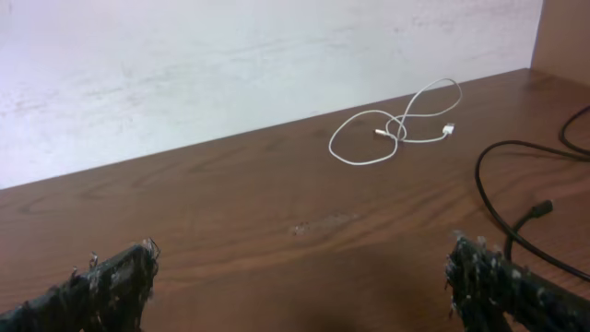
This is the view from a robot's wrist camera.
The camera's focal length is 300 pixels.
How far is it from pixel [364, 299] over to pixel [522, 312]?
[A] 10.4 centimetres
[B] 5.1 centimetres
[C] 21.1 centimetres
[D] 42.7 centimetres
Answer:
C
Order pixel [364, 299] and pixel [213, 52] by distance to the camera: which is closest?
[A] pixel [364, 299]
[B] pixel [213, 52]
Answer:
A
Let me know the depth of pixel [339, 17].
[A] 52.6 centimetres
[B] 17.0 centimetres
[C] 9.7 centimetres
[D] 29.9 centimetres
Answer:
A
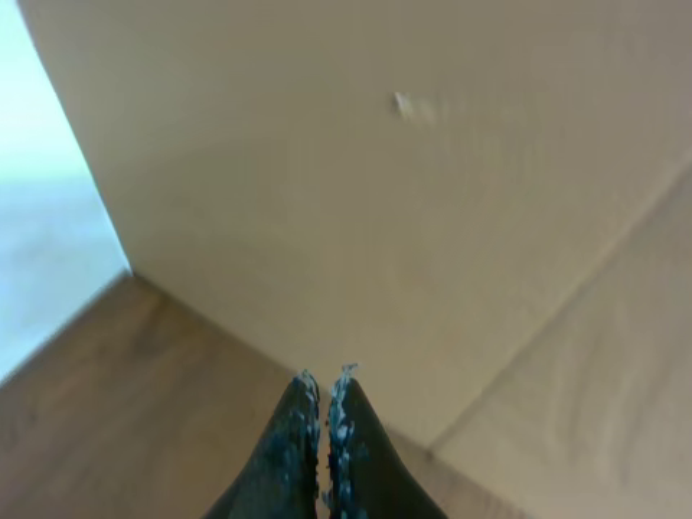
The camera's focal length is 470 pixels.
How far is it from pixel [212, 250] over to pixel [336, 150]?
[A] 39.3 centimetres
[B] 20.0 centimetres
Answer:
B
Order pixel [626, 375] and pixel [489, 443] by distance to the camera: which is closest?
[A] pixel [626, 375]
[B] pixel [489, 443]
Answer:
A
Let me know the depth of pixel [212, 250].
[A] 19.1 centimetres
[B] 28.3 centimetres
[C] 62.2 centimetres
[D] 42.0 centimetres
Answer:
D
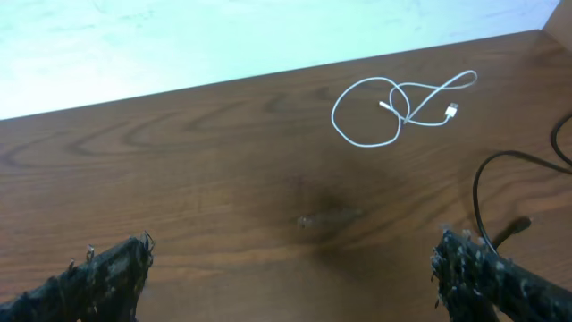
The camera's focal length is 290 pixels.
How far is it from pixel [300, 309] over to pixel [22, 72]?
[A] 56.7 centimetres
[B] 32.8 centimetres
Answer:
A
Order pixel [257, 211] and pixel [134, 123] by distance to the camera: which is closest?
[A] pixel [257, 211]
[B] pixel [134, 123]
Answer:
A
Let me know the depth of pixel [571, 226].
[A] 281.9 centimetres
[B] 68.5 centimetres
[C] 139.0 centimetres
[D] 33.8 centimetres
Answer:
D
